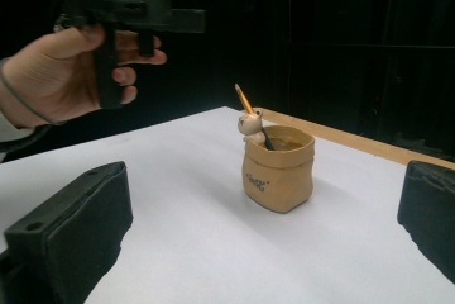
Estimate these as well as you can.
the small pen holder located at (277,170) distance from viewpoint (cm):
28.4
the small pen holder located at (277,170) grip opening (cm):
7.6
